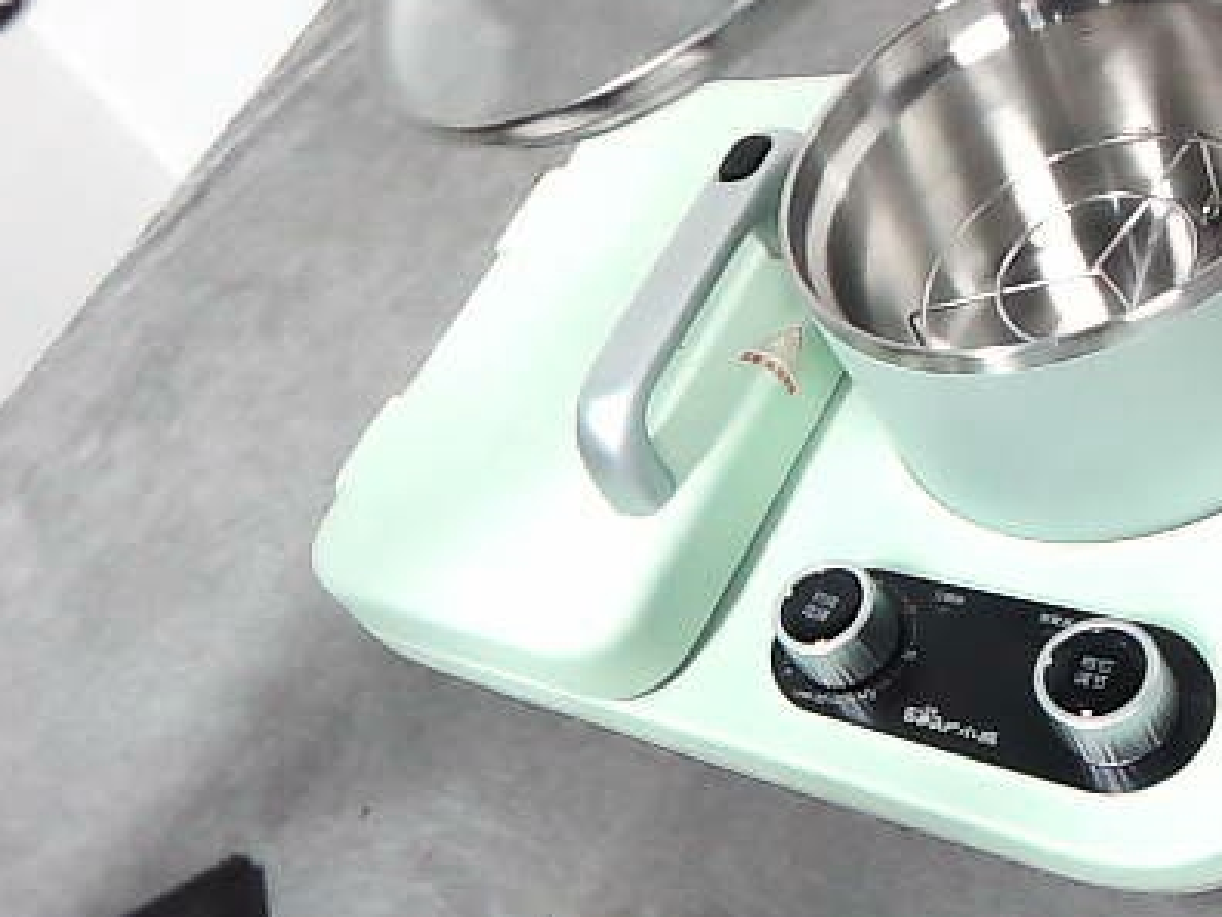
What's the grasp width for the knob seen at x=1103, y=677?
approx. 0.032 meters
